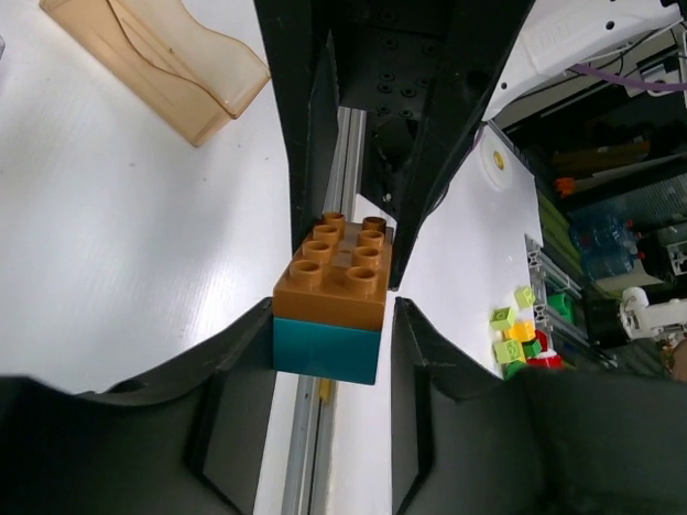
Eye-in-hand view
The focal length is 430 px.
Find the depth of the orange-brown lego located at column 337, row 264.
0.140 m

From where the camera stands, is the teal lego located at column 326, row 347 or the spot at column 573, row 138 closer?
the teal lego located at column 326, row 347

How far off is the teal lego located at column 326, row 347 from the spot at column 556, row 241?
4.067 m

